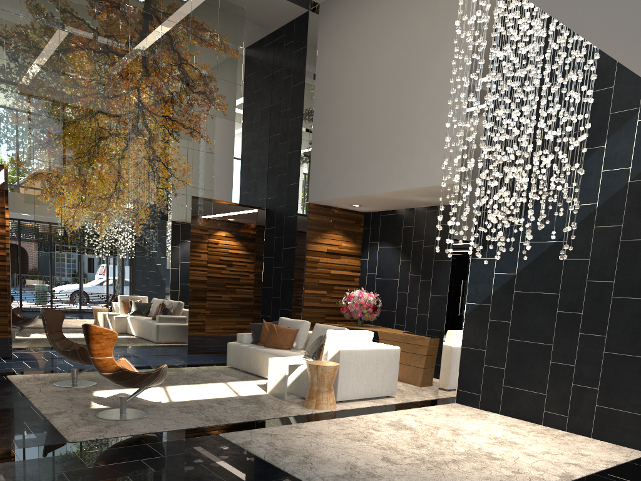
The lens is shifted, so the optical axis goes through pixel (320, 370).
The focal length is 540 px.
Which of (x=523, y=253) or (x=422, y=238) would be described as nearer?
(x=523, y=253)

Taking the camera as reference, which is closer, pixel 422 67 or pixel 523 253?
pixel 523 253

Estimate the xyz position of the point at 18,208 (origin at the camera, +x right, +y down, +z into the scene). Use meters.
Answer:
(-4.40, -2.36, 7.86)

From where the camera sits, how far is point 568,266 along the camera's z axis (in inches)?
227

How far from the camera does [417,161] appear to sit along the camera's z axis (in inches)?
289

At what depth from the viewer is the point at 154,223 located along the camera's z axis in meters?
8.20

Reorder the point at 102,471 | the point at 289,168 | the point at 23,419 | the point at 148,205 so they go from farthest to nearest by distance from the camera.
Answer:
the point at 289,168
the point at 148,205
the point at 23,419
the point at 102,471

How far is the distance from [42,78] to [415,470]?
6.89 m

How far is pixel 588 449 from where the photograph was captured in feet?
17.0

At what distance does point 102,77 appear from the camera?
743cm

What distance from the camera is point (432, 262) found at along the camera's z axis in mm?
8868

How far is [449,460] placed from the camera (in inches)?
181

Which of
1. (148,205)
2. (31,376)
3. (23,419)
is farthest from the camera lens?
(148,205)

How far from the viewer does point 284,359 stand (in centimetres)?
675

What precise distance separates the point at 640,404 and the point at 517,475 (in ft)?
6.20

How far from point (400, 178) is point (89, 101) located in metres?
4.40

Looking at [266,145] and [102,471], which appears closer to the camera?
[102,471]

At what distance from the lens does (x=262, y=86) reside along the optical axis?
32.5 ft

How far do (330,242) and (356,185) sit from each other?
1528 millimetres

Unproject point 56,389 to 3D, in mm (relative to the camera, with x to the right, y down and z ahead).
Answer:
(-3092, 222, 6311)

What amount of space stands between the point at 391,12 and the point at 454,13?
1206 millimetres

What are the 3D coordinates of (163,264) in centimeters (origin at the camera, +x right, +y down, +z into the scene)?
(-272, -182, 931)

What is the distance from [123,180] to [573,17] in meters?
6.65
